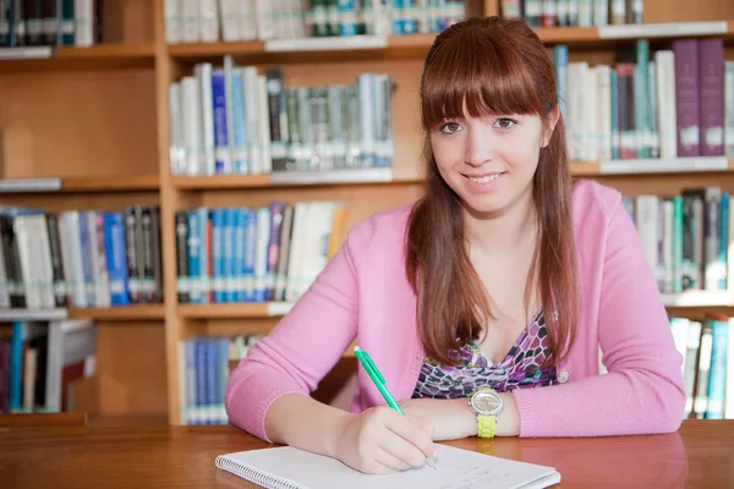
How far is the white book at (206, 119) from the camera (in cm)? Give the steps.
Edges: (203, 63), (207, 175)
True size ≈ 35.3 cm
Size in pixels = √((207 - 203)² + (175 - 63)²) = 112 px
Focal length ≈ 790 px
Distance from the camera = focal length · true size / size in pixels = 790 · 35.3 / 112 = 249.0 cm
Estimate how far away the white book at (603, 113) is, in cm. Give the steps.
Edges: (603, 65), (606, 160)
True size ≈ 29.2 cm
Size in pixels = √((606 - 603)² + (160 - 65)²) = 95 px
Distance from the camera = focal length · true size / size in pixels = 790 · 29.2 / 95 = 242.8 cm
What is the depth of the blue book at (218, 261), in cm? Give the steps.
Edges: (218, 208), (218, 302)
True size ≈ 30.2 cm
Size in pixels = 302 - 208 = 94 px
Distance from the camera = focal length · true size / size in pixels = 790 · 30.2 / 94 = 253.8 cm
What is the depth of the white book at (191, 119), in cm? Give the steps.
Edges: (189, 76), (194, 175)
True size ≈ 31.3 cm
Size in pixels = √((194 - 189)² + (175 - 76)²) = 99 px
Distance from the camera = focal length · true size / size in pixels = 790 · 31.3 / 99 = 249.8 cm
